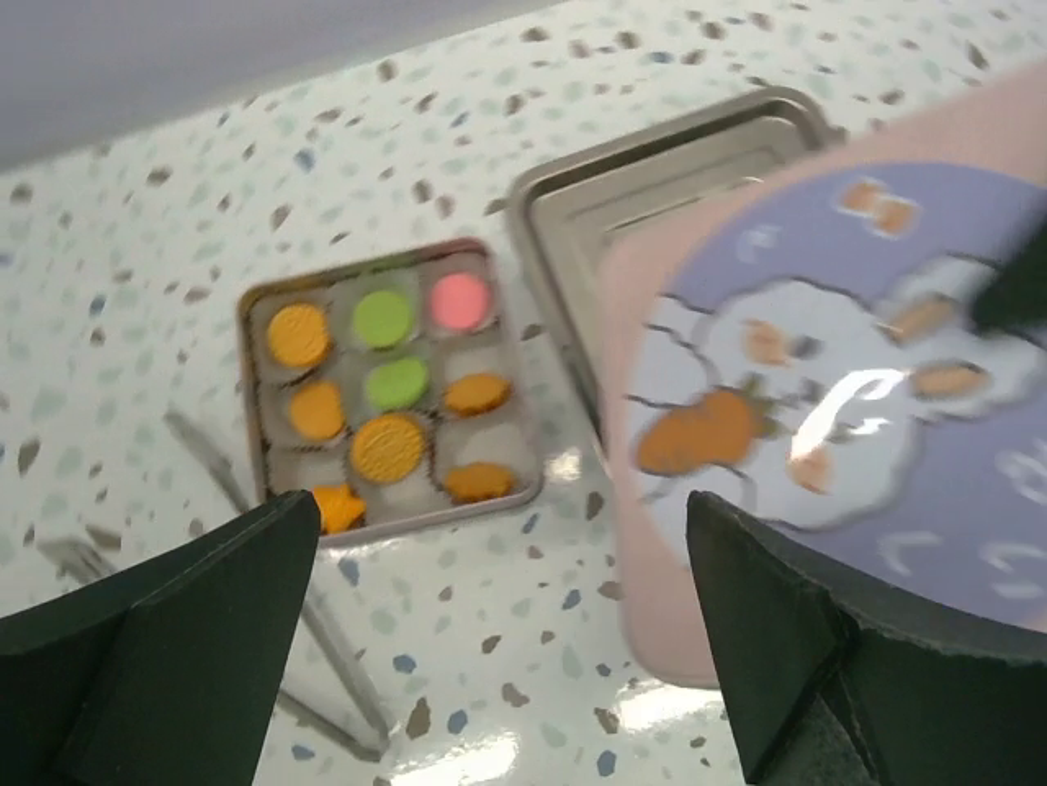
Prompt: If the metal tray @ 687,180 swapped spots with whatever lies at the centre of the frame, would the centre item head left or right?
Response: right

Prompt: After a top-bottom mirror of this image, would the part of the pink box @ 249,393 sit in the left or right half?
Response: left

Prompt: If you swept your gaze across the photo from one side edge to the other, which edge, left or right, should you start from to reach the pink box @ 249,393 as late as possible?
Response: right

